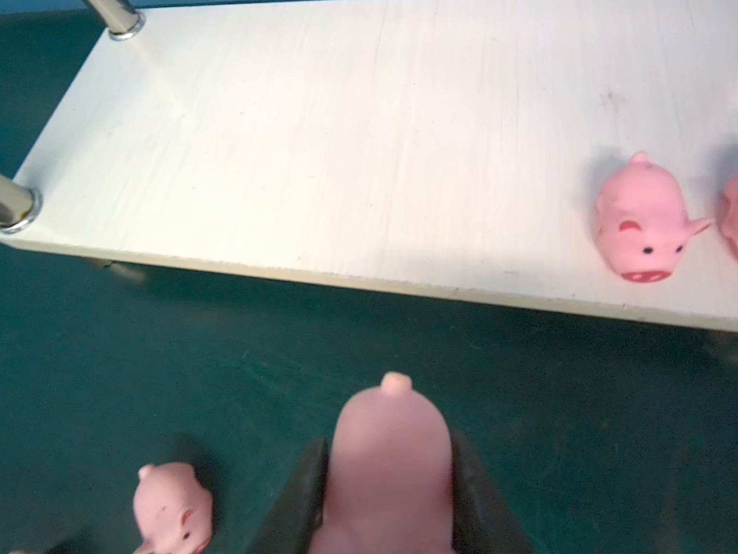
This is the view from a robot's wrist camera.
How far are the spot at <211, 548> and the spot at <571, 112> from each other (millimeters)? 299 mm.
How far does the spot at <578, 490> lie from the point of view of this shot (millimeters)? 185 mm.
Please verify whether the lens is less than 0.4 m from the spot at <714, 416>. Yep.
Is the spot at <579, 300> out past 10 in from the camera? Nope.
